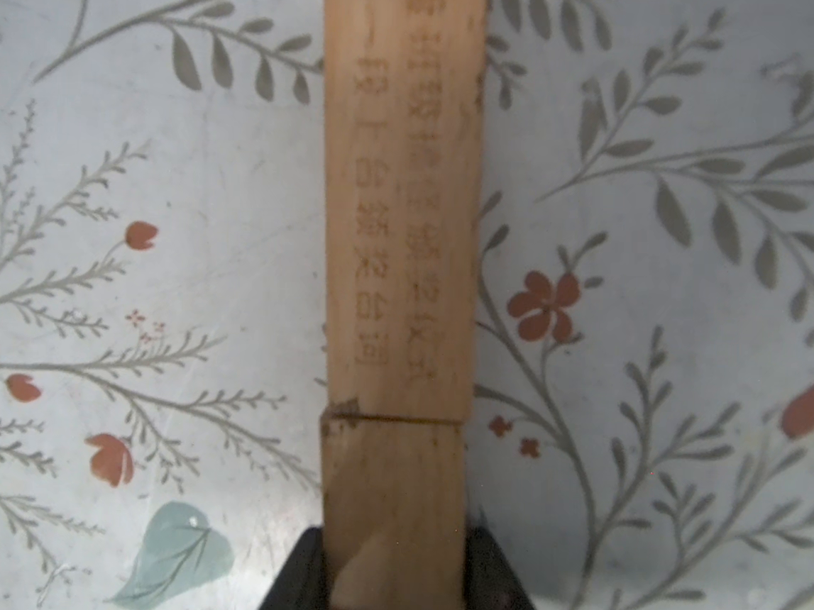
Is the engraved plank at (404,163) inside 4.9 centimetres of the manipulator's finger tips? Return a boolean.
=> False
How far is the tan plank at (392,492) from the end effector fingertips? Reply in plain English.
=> The separation between the fingertips and the tan plank at (392,492) measures 2.3 centimetres.
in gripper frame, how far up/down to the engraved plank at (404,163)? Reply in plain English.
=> In the gripper frame, the vertical correction needed to align with the engraved plank at (404,163) is 7.1 centimetres up.
